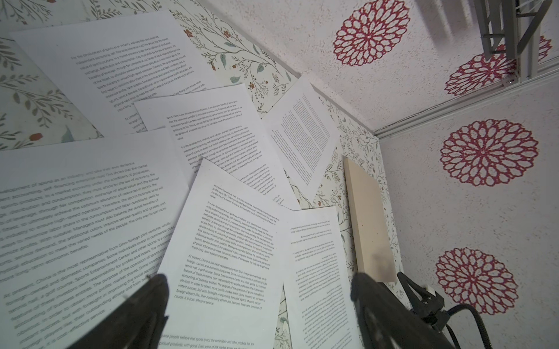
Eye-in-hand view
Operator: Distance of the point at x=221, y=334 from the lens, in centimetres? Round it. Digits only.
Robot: 26
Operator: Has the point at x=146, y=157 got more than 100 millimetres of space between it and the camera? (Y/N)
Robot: Y
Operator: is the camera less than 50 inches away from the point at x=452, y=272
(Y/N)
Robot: Y
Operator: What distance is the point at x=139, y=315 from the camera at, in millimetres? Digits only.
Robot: 73
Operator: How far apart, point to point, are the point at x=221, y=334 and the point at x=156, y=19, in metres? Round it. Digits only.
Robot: 0.45
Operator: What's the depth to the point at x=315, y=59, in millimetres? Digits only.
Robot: 559
